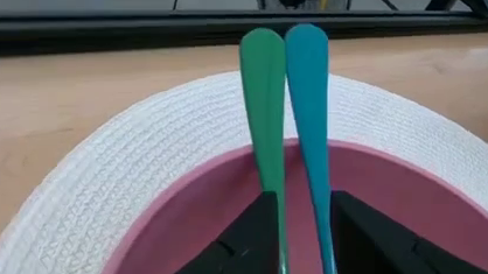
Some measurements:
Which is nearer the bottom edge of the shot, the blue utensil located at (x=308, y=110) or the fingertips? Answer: The fingertips are closer to the bottom edge than the blue utensil located at (x=308, y=110).
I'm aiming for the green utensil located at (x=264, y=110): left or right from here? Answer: I'd say left.
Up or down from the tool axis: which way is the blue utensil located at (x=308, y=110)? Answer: It's up in the gripper's frame.
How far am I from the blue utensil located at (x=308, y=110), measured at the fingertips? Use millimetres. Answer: About 34 mm straight-line.
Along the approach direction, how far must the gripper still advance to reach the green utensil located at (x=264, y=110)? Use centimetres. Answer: Looks like 3.0 cm.
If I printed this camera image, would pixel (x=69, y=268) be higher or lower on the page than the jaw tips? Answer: In the camera image, pixel (x=69, y=268) appears lower than the jaw tips.
